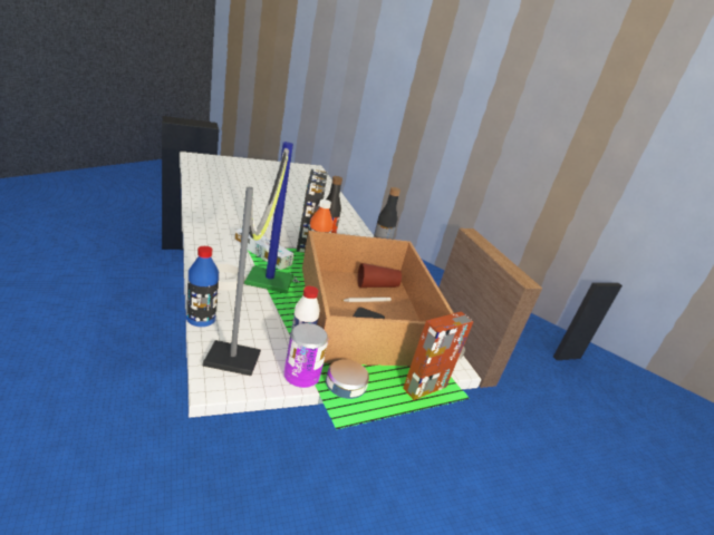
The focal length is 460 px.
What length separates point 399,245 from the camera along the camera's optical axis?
4.385 ft

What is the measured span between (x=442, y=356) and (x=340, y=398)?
0.716ft

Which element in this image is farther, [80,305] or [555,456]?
[80,305]

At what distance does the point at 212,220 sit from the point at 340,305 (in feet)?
1.843

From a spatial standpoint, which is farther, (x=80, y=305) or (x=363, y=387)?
(x=80, y=305)

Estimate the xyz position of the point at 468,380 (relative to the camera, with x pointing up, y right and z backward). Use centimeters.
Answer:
(-25.6, 25.1, -104.6)

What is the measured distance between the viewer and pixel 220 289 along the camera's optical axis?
1149 millimetres

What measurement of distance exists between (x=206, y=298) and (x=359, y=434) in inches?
49.93

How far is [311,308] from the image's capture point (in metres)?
0.948

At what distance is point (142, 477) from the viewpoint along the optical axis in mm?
1641

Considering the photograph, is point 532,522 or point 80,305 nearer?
point 532,522

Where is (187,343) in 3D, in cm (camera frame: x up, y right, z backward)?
(-15.9, -35.1, -96.0)

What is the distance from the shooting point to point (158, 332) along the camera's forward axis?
7.558 feet

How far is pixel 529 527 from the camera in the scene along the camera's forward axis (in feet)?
5.859

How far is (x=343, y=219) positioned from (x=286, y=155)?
66.9cm

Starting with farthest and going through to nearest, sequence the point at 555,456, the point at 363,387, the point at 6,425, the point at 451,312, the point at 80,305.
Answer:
the point at 80,305 → the point at 555,456 → the point at 6,425 → the point at 451,312 → the point at 363,387

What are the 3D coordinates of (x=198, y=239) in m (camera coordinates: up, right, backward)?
(0.083, -0.463, -1.347)

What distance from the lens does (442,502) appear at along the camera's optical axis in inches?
71.04

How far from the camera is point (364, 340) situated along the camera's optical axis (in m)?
0.979

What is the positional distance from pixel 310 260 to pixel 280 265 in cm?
13.2

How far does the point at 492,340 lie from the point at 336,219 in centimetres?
132.2

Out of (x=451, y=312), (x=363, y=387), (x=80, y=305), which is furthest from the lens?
(x=80, y=305)

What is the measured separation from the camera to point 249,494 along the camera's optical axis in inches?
65.71
